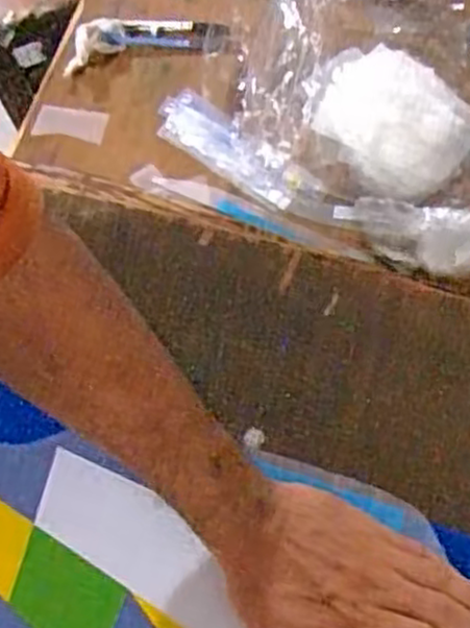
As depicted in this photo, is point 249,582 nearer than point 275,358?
Yes

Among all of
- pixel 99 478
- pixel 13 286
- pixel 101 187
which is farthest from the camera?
pixel 101 187

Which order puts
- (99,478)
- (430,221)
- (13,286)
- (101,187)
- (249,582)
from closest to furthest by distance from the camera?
1. (13,286)
2. (249,582)
3. (99,478)
4. (430,221)
5. (101,187)

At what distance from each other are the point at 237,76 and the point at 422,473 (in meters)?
0.368

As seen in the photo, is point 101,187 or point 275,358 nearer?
point 275,358

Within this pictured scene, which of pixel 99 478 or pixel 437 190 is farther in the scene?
pixel 437 190

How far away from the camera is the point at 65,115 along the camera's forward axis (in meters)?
0.682

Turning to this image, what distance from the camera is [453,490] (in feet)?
1.649

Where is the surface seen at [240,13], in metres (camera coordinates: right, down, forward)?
(0.005, -0.268, 0.686)

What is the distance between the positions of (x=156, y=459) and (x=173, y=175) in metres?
0.298

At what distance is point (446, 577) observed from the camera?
0.459 meters

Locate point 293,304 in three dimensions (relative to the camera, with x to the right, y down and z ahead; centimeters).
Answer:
(4.3, -0.7, 56.1)

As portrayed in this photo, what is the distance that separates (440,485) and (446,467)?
0.042 feet

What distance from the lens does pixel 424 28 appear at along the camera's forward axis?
2.167 ft

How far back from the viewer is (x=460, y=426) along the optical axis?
1.704 ft

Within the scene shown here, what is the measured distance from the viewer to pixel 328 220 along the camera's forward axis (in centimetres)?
62.5

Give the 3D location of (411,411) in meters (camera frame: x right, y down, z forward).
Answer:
(0.120, 0.067, 0.525)

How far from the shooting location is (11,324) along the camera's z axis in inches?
14.66

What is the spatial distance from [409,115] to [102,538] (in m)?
0.405

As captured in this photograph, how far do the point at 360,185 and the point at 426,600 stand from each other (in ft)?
1.070

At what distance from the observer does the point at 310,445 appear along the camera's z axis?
0.520 meters

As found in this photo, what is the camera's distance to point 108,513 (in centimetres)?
51.2

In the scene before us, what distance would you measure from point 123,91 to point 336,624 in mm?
475
